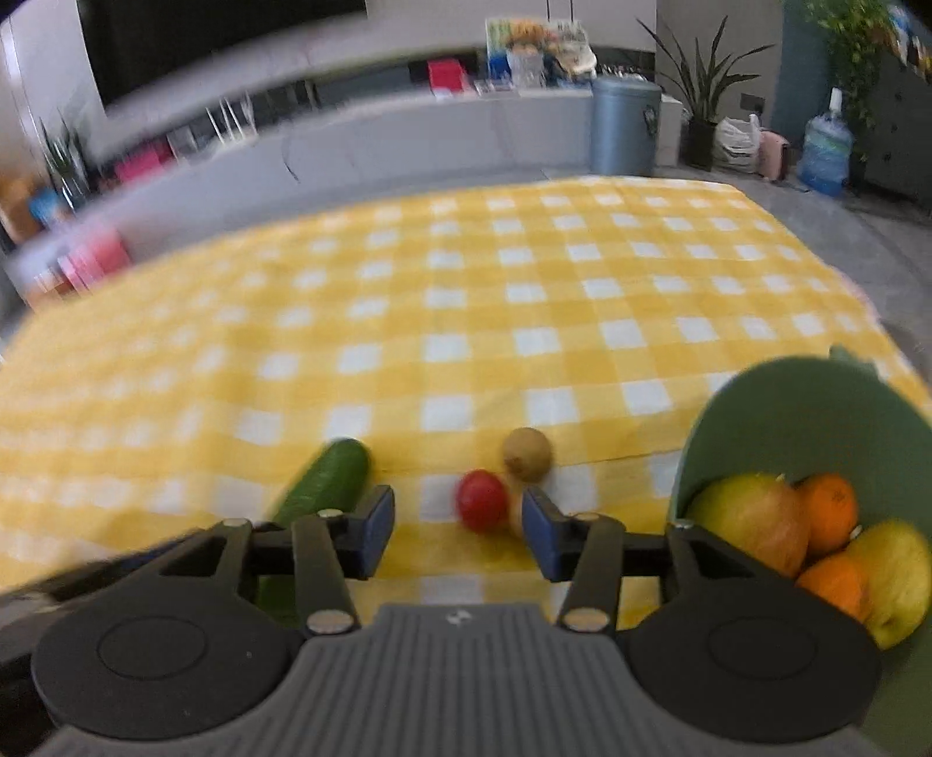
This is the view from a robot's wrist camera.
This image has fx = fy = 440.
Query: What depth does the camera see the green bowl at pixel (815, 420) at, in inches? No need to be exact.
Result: The green bowl at pixel (815, 420) sits about 6 inches away.
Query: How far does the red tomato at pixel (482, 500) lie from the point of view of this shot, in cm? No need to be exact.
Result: 19 centimeters or so.
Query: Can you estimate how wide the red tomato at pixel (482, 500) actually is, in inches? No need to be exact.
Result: Close to 1 inch.
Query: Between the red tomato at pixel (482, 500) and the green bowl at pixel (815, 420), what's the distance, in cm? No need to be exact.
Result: Best guess: 17 centimeters.
